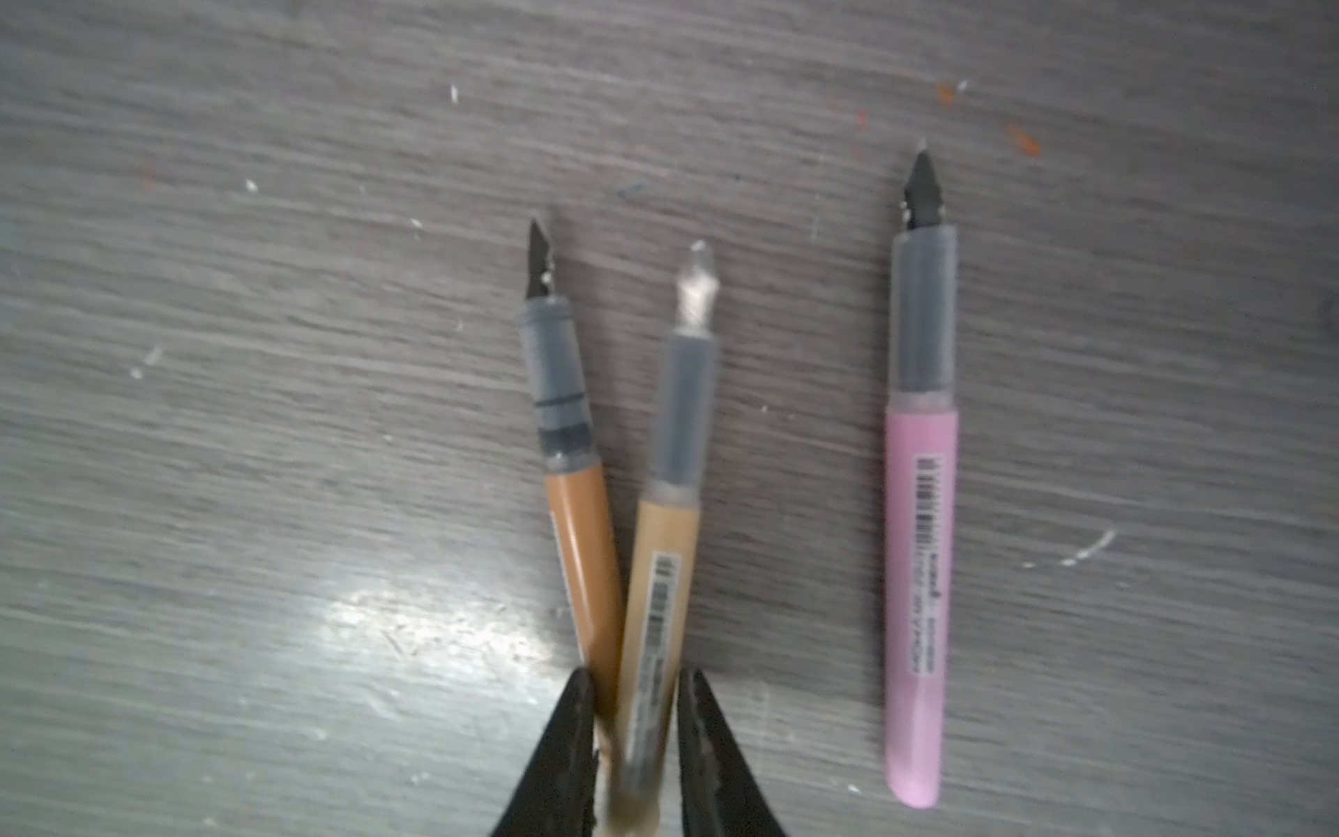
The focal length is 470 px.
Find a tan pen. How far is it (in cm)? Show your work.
Pixel: (671, 507)
Edges: (636, 535), (697, 542)
Apparent size = √((697 − 636)² + (542 − 535)²) = 61 px
Physical size ≈ 1.1 cm
Depth = focal length × physical size / apparent size = 470 × 1.1 / 61 = 8.5 cm
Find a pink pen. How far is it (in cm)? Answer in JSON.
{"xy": [918, 469], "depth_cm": 8.8}
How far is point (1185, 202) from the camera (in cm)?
8.9
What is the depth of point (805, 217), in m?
0.090
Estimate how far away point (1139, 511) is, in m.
0.097
